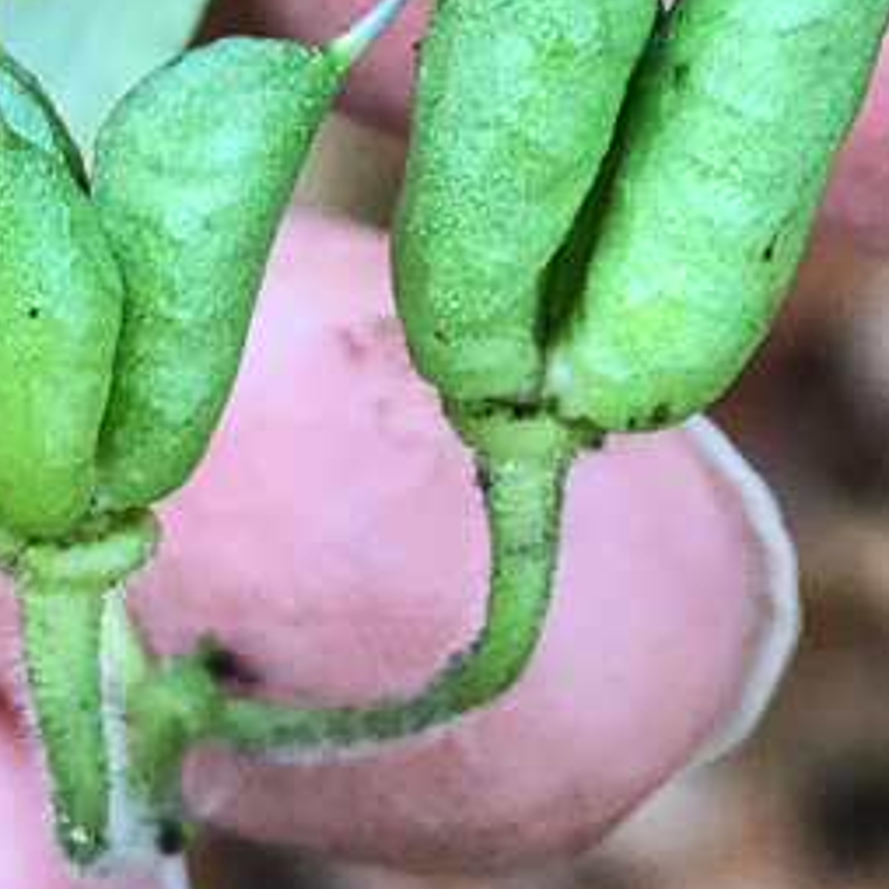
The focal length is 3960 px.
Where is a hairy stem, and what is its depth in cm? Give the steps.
Pixel: (470, 666)
Edges: (250, 747), (586, 439)
Apparent size = √((586 − 250)² + (747 − 439)²) = 456 px
Actual size ≈ 1.3 cm
Distance = focal length × actual size / apparent size = 3960 × 1.3 / 456 = 11.3 cm
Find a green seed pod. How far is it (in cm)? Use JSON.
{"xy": [512, 75], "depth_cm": 9.6}
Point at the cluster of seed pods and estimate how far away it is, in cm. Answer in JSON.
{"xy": [502, 253], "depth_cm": 9.8}
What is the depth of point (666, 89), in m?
0.097
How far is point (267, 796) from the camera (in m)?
0.132
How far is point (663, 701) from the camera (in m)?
0.127
